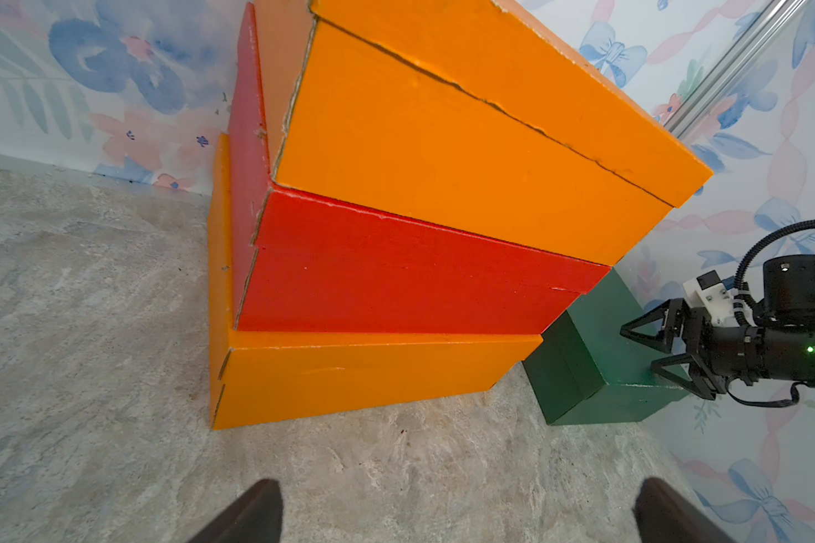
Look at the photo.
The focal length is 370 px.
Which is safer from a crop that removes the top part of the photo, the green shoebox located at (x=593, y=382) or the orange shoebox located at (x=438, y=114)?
the green shoebox
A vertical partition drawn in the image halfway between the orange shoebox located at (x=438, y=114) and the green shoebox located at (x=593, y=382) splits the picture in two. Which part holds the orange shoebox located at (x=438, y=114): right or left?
left
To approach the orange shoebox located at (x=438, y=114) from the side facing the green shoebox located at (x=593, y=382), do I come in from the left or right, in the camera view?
right
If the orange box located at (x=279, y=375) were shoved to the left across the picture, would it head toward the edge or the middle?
the edge
